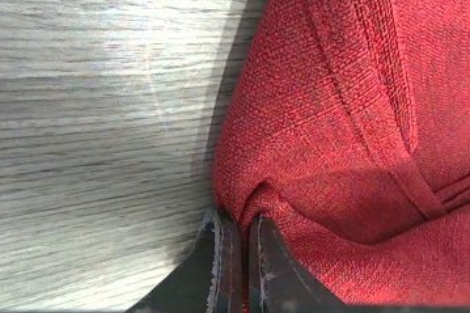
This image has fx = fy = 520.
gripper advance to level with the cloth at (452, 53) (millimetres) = 64
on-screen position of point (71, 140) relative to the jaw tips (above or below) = above
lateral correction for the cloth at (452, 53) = right
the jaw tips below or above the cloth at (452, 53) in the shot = below
